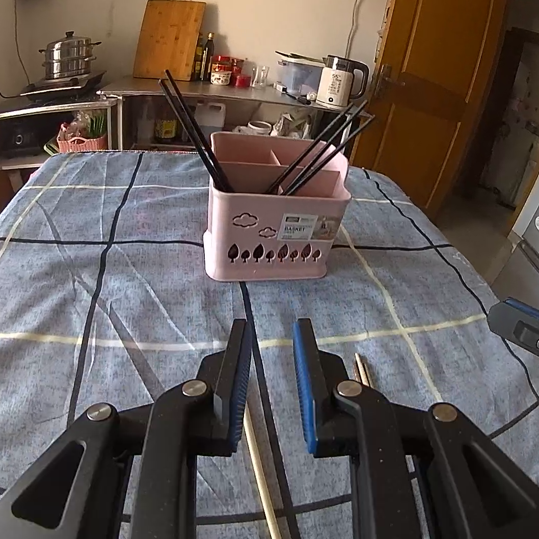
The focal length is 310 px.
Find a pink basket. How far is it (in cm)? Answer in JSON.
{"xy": [257, 236], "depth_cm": 33.0}
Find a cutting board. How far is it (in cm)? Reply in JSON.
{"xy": [166, 45], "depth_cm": 126.1}
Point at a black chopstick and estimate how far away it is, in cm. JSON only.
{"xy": [294, 188], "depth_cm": 30.2}
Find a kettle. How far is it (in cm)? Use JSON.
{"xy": [339, 71], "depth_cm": 116.8}
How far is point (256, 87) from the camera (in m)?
1.428
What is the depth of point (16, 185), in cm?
121.0
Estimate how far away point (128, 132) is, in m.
1.271
